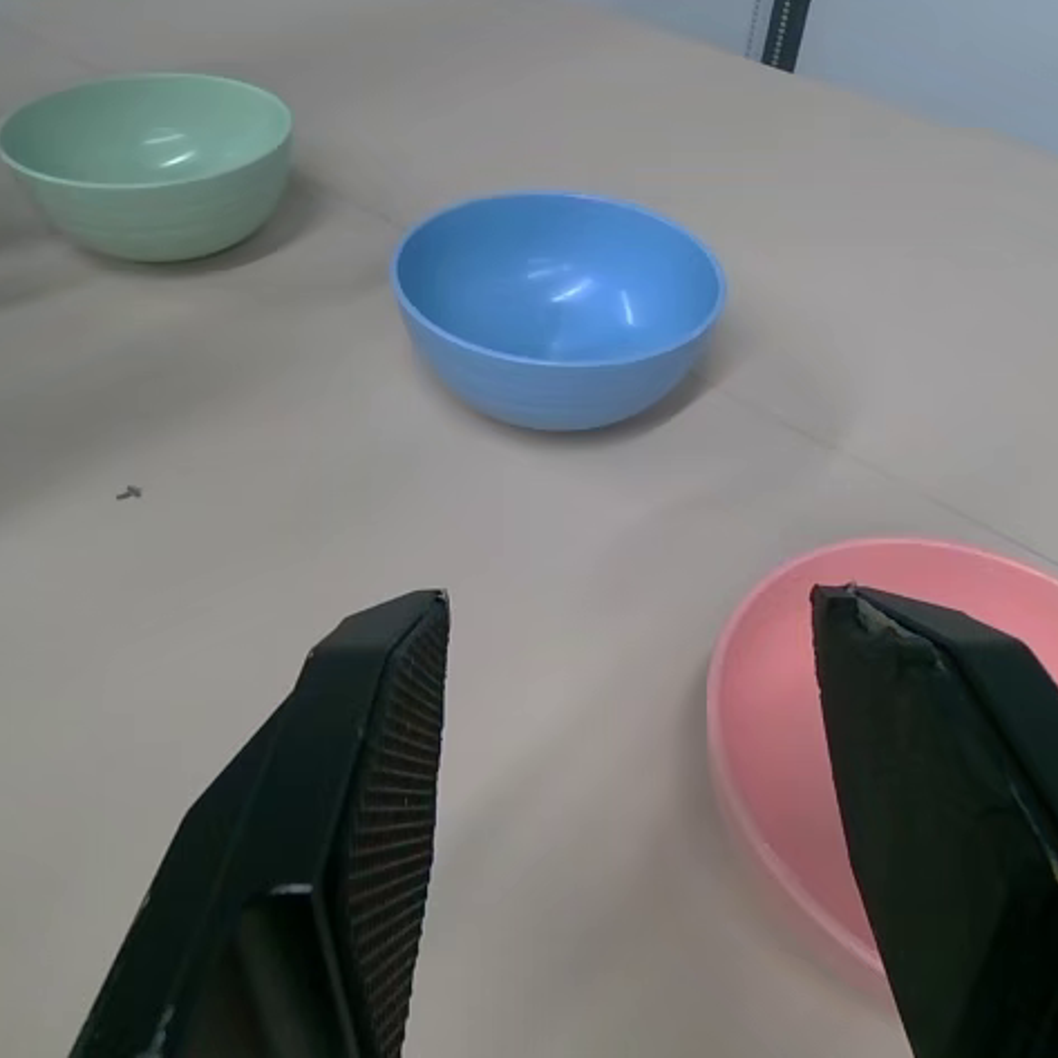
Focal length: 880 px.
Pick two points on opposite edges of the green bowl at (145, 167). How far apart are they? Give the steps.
Actual size ≈ 12.4 cm
Edge pixels: (14, 167), (287, 167)
Size in pixels = 287 - 14 = 273 px
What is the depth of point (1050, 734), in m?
0.065
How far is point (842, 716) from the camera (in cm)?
9.2
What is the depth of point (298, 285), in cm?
42.1
